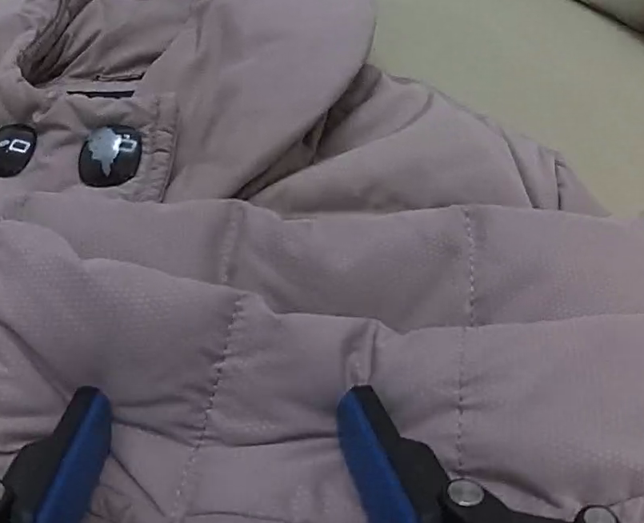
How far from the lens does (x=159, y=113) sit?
16.8cm

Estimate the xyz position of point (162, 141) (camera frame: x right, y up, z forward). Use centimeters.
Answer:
(-5.5, 4.3, 16.2)

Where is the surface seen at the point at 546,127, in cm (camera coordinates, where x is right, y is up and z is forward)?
(13.3, 7.6, 25.9)

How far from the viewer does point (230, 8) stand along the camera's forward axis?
20.0cm

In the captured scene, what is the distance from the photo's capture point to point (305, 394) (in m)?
0.113

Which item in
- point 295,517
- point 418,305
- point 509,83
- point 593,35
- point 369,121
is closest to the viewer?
point 295,517

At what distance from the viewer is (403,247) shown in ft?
0.453

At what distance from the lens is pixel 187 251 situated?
0.433ft

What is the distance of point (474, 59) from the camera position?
30.4cm

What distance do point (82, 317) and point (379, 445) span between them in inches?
2.89

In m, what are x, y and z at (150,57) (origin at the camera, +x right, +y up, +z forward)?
(-0.079, 0.100, 0.213)

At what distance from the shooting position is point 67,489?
0.070 meters

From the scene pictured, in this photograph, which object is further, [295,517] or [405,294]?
[405,294]

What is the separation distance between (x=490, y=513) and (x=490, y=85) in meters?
0.271

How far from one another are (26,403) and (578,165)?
0.268 meters

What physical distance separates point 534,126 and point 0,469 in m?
0.289

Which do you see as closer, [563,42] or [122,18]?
[122,18]

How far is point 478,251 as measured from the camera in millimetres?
140

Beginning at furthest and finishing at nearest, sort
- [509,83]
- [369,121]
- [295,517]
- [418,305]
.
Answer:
[509,83]
[369,121]
[418,305]
[295,517]

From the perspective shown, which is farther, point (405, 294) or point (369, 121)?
point (369, 121)

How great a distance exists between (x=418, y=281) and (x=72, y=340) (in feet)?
0.302

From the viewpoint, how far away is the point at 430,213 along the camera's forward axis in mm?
146

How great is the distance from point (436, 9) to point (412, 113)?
0.787 feet
